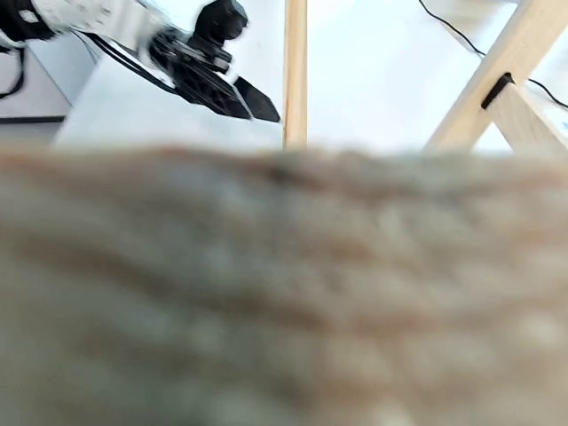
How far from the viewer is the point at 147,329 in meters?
0.08

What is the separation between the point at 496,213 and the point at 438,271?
0.092 ft

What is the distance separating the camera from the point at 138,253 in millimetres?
83

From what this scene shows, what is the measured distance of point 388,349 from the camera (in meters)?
0.07

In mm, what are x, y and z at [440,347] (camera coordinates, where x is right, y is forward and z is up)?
(45, 81, -38)

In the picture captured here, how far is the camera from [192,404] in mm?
71

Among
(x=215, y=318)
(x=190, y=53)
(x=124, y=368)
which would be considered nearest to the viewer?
(x=124, y=368)

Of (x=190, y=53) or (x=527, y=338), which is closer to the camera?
(x=527, y=338)

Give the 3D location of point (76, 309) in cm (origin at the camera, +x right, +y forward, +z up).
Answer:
(-6.8, 8.6, -2.8)

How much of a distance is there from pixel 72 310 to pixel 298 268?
7.3 centimetres

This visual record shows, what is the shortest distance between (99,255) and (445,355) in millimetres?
114

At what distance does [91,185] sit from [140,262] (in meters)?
0.03

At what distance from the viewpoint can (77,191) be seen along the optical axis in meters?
0.09

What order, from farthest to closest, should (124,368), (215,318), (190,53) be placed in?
(190,53), (215,318), (124,368)

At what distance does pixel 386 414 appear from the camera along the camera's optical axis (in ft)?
0.24

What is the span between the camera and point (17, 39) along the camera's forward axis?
0.26m

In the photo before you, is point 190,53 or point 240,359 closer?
point 240,359

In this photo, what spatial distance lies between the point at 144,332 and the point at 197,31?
29.6 cm

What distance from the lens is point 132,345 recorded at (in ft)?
0.26

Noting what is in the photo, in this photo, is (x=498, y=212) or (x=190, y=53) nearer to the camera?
(x=498, y=212)

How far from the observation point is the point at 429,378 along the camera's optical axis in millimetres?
74

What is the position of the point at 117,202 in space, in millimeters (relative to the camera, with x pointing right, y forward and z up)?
(-55, 85, 6)

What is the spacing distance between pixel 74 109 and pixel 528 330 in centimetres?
51.0
